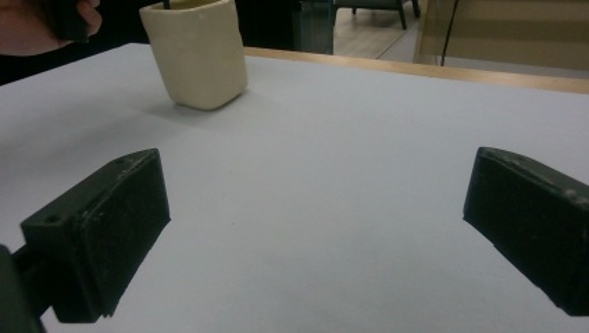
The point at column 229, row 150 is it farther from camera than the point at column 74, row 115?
no
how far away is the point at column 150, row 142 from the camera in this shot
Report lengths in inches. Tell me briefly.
Looks like 12.2 in.
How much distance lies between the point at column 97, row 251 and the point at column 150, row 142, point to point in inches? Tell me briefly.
My estimate is 10.8 in.
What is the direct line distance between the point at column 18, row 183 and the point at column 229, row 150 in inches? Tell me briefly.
Looks like 7.5 in.
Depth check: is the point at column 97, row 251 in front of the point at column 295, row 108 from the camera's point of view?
yes
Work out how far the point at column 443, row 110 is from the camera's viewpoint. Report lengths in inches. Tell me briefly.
About 12.3 in from the camera.
